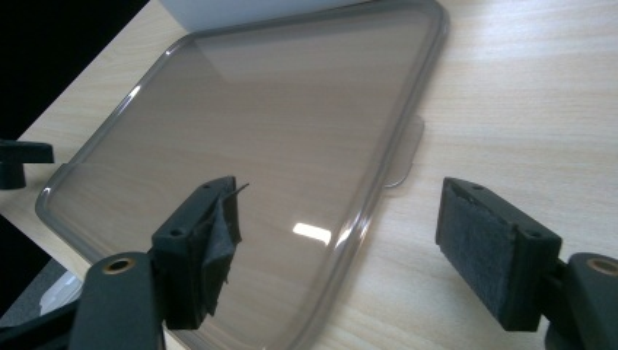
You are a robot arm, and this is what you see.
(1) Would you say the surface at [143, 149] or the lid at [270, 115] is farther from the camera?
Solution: The surface at [143, 149]
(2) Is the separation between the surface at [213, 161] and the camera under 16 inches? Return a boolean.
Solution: True
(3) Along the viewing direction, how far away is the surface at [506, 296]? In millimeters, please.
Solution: 63 millimeters
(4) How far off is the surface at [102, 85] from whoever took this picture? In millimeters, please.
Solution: 401 millimeters
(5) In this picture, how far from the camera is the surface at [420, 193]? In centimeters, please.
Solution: 14.2 centimeters
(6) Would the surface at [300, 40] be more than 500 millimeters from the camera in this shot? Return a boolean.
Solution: False
